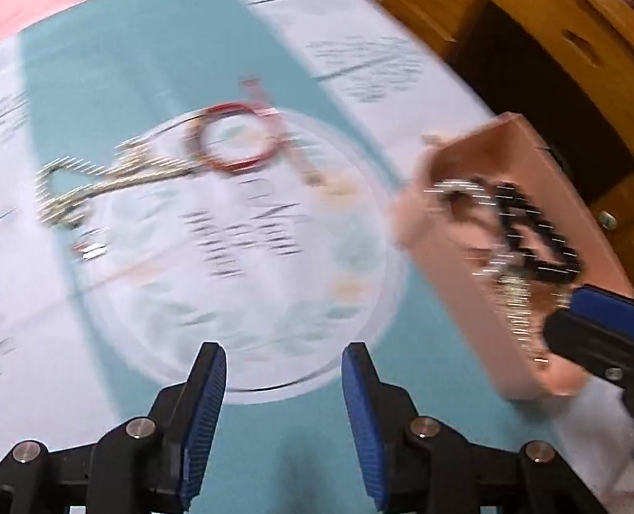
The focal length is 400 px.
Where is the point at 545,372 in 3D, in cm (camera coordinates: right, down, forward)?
(16.5, 8.3, 24.1)

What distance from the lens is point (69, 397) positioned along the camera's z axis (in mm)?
181

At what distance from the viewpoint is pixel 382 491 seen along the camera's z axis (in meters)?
0.069

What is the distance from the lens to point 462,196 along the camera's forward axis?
28.2 centimetres

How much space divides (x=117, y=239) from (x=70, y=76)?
0.173 m

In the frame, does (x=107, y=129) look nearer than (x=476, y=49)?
Yes

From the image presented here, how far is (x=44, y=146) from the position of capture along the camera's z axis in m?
0.235

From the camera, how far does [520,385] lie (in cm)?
20.6

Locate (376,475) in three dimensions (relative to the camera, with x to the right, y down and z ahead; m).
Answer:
(0.013, 0.047, 0.075)

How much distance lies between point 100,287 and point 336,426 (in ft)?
0.523

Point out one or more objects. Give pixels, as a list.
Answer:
- red cord bracelet (235,140)
- pearl necklace (91,191)

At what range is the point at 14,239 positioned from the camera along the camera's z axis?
0.676ft

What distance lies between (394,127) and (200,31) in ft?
0.642

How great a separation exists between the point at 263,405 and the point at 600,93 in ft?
2.602

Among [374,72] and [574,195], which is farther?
[374,72]

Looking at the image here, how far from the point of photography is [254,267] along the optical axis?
0.234 m

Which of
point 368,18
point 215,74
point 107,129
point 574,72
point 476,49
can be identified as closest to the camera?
point 107,129

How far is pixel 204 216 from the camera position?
23.9 centimetres
